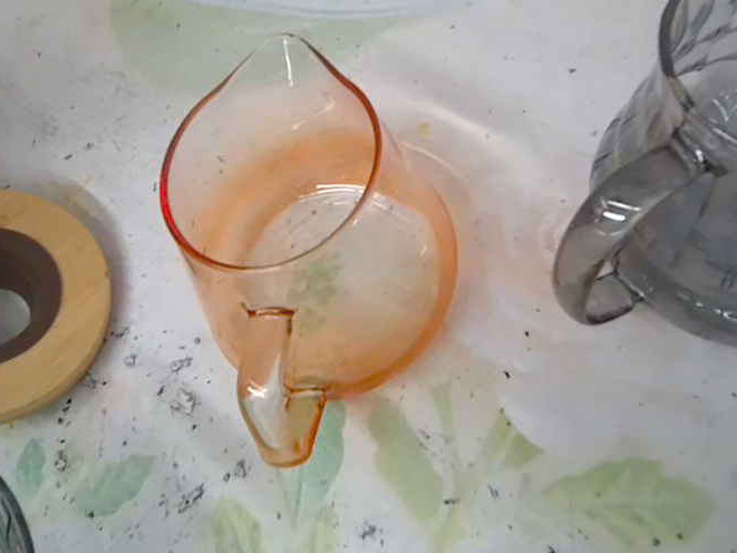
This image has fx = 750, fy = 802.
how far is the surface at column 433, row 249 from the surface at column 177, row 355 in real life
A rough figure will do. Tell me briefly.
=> Roughly 12 centimeters in a straight line.
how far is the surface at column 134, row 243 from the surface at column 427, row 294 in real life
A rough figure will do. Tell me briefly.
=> Roughly 14 centimeters in a straight line.
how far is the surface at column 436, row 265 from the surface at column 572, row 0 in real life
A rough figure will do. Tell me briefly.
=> Roughly 14 centimeters in a straight line.
